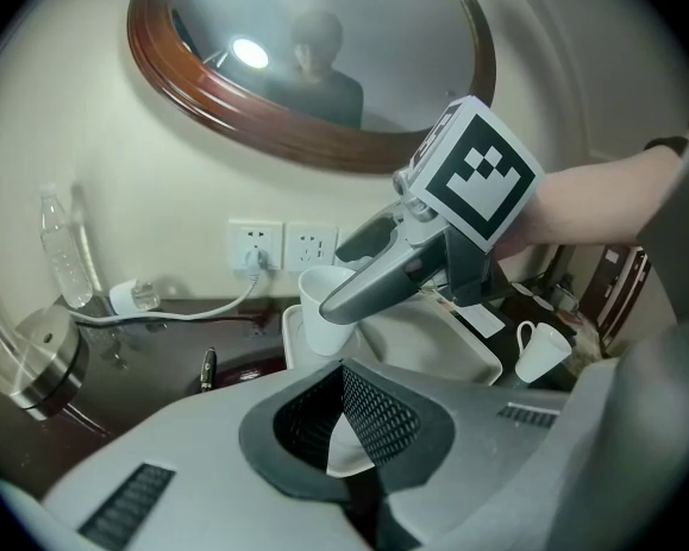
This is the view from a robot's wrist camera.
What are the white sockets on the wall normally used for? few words Plugging in electrical devices
Looking at this photo, what's the depth of pixel (224, 340), in centimetres? Just the number. 22.0
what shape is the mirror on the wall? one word Oval
Does pixel (314, 380) or the cup @ (324, 338) sit farther from the camera? cup @ (324, 338)
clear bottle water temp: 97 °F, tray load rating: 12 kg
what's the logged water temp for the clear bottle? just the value 97 °F
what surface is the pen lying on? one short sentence It's lying on a dark, shiny tabletop.
